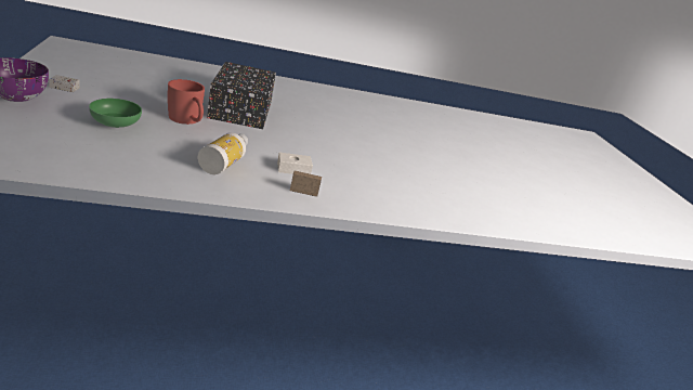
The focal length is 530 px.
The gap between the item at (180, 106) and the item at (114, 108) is 6.8 centimetres.
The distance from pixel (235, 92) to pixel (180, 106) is 13.6 centimetres.
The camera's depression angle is 28 deg.
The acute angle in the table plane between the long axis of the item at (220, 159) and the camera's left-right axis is 73 deg.
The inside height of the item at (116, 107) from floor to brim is 2.9 centimetres.
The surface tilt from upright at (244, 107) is 0 deg.
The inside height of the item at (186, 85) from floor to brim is 7.8 centimetres.
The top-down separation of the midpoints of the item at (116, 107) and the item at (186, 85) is 16.1 centimetres.
